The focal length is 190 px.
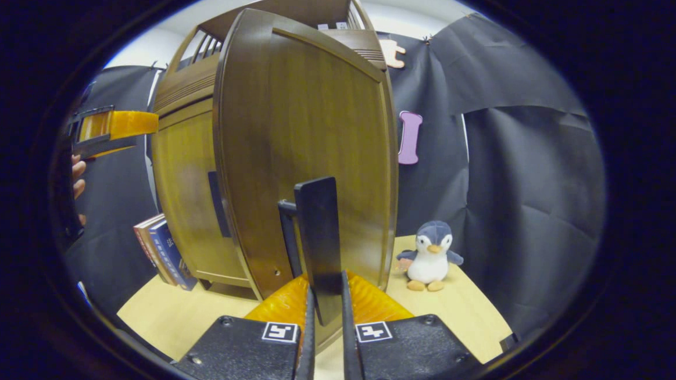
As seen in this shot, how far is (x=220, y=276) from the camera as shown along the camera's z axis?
0.388m

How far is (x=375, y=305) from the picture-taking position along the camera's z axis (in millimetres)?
84

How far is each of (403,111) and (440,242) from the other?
0.762 metres

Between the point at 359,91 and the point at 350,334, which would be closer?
the point at 350,334

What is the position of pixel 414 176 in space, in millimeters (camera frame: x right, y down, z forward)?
(418, -88, 952)

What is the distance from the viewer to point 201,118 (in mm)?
285

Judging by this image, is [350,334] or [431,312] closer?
[350,334]

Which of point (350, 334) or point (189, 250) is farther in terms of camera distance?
point (189, 250)

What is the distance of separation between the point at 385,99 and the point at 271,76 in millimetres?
228

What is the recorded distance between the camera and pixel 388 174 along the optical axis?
1.053 ft

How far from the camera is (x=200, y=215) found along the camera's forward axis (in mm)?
338

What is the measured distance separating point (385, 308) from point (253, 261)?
106mm

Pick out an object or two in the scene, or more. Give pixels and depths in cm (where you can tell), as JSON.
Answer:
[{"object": "pale tabletop", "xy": [465, 318]}, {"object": "small plush penguin", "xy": [429, 255], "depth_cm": 44.4}, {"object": "shoe cabinet", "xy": [183, 179], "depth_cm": 31.5}]

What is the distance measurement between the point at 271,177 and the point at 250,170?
0.065 ft

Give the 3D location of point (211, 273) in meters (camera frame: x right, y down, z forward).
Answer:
(-0.358, 0.267, 0.389)

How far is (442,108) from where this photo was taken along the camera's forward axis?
33.95 inches

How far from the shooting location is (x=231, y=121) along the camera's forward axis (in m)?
0.103

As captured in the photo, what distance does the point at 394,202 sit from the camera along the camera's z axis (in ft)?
1.135
